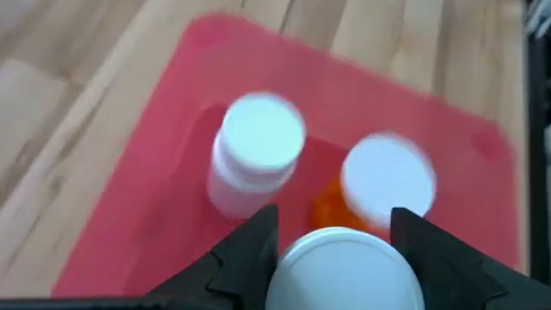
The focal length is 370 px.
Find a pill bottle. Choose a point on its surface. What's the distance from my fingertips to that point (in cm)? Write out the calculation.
Where the fingertips would meet: at (341, 228), depth ≈ 11.0 cm
Pill bottle: at (345, 294), depth ≈ 7.9 cm
Forward = object depth − fingertip depth = 7.9 − 11.0 = -3.1 cm
Right of the fingertips ≈ -0.2 cm
Down from the fingertips ≈ 0.9 cm
Distance = √(forward² + right² + down²) = √((-3.1)² + (-0.2)² + 0.9²) = 3.2 cm
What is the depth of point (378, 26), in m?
0.313
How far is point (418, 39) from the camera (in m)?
0.322
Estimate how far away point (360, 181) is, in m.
0.165
